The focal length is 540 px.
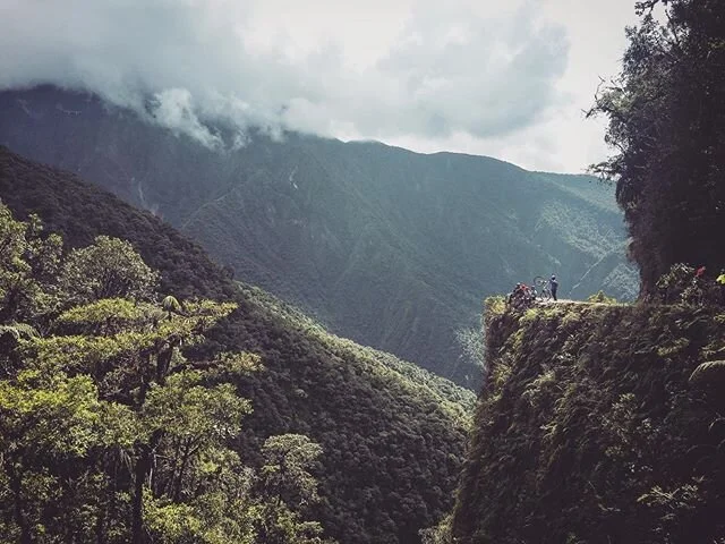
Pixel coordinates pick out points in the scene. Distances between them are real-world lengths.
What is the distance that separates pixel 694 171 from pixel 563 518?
1301 cm

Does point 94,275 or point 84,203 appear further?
point 84,203

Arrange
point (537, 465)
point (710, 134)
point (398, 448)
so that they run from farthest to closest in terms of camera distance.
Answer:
point (398, 448)
point (710, 134)
point (537, 465)

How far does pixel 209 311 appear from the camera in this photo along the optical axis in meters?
14.9

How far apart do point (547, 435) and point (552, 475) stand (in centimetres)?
109

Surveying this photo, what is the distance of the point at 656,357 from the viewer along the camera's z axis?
12.4m

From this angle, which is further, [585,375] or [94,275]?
[94,275]

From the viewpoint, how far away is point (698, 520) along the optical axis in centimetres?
873

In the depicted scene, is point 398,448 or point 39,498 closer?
point 39,498

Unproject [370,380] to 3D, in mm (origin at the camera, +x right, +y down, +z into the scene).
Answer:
(1162, 14800, 74062)

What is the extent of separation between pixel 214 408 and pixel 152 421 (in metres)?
2.07

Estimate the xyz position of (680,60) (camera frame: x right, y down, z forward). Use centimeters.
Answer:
(1133, -753, 1930)

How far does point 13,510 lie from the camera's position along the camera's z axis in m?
13.1

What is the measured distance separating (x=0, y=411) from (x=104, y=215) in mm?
68838

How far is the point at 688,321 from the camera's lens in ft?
40.4

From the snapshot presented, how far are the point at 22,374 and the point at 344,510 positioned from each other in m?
45.3

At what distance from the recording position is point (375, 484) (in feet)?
184

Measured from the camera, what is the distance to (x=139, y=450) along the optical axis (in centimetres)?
1330

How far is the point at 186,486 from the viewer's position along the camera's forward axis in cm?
1892

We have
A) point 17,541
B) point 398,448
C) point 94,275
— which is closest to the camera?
point 17,541

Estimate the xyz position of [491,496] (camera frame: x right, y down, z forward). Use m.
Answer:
(3.79, 6.62, 15.95)

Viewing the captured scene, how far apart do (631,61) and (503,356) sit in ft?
52.0

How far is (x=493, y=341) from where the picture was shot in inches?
1012
